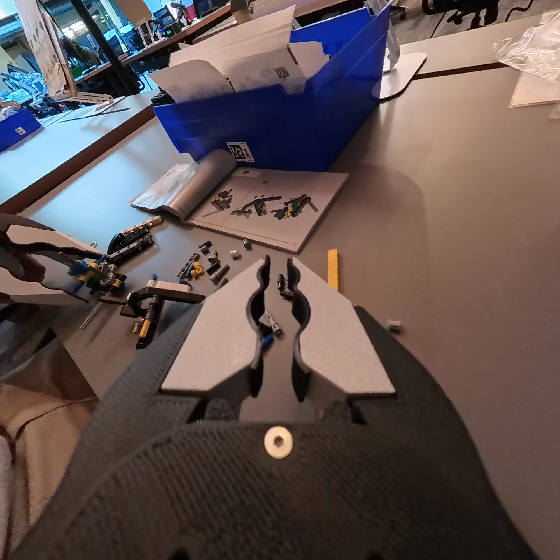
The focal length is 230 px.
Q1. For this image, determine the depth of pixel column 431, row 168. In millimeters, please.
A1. Its depth is about 244 millimeters.

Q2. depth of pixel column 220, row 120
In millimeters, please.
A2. Estimated at 310 millimeters.

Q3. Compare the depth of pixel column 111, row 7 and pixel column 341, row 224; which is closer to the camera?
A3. Looks like pixel column 341, row 224.

